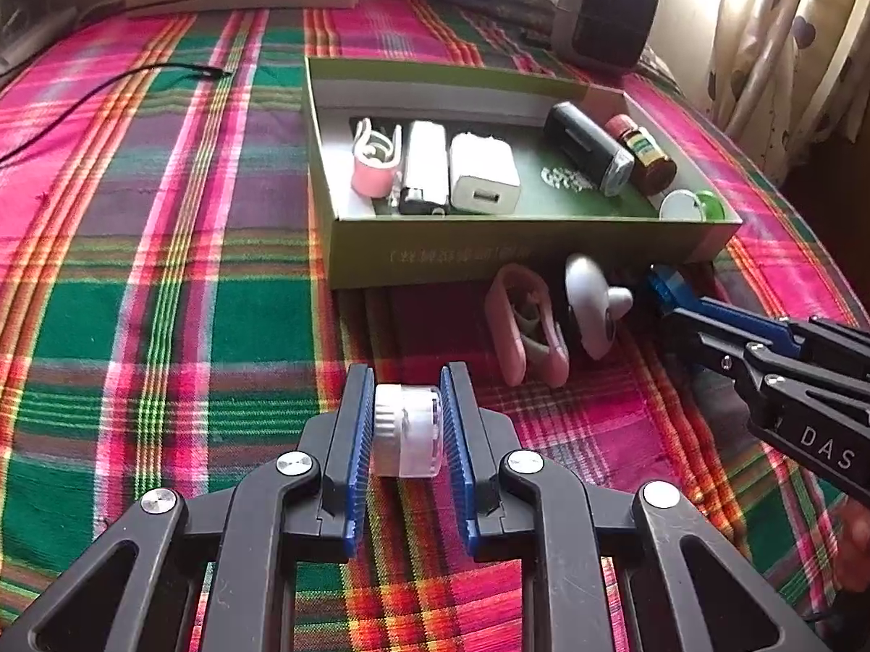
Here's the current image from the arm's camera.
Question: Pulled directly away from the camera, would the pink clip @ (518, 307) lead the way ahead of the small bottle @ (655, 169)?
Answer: no

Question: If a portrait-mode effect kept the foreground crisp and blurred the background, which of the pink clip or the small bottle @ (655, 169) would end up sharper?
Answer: the pink clip

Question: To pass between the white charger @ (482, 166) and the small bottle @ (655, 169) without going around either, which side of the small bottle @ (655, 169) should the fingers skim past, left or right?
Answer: left

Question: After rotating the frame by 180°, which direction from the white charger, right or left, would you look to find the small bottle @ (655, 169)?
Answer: left

